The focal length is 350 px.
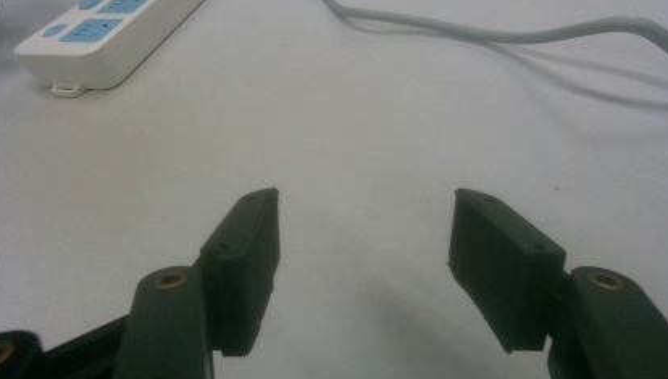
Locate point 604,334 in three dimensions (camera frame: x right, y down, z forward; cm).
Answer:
(4.1, 2.2, 5.3)

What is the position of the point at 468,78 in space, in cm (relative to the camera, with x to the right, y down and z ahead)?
(8.3, -6.9, 21.5)

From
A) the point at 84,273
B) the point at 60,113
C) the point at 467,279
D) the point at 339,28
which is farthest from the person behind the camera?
the point at 339,28

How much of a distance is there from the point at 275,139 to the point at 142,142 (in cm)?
7.8

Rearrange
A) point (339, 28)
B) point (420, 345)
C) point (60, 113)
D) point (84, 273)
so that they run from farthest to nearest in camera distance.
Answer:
point (339, 28) > point (60, 113) > point (84, 273) > point (420, 345)

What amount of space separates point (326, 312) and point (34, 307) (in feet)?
0.400

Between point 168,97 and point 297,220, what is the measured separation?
0.442 ft

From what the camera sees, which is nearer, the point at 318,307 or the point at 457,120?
the point at 318,307

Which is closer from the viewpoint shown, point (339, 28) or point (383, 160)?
point (383, 160)

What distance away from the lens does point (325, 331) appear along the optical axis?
0.129 m

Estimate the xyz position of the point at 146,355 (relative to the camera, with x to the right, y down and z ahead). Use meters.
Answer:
(-0.028, 0.024, 0.051)

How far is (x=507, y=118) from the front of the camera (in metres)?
0.191

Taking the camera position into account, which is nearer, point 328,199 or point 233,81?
point 328,199

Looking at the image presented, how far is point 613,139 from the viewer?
0.176m

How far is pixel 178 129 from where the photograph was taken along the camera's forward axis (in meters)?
0.207

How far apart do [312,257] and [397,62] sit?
15.0 cm

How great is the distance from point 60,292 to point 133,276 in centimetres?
3.0

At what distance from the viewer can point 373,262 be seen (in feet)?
0.475

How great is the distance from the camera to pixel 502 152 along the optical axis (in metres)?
0.176

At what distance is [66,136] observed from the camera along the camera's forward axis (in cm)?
21.1

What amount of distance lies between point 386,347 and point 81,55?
24.5 centimetres

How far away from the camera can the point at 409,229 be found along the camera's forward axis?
15.3 cm

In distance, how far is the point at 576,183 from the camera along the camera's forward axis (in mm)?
161
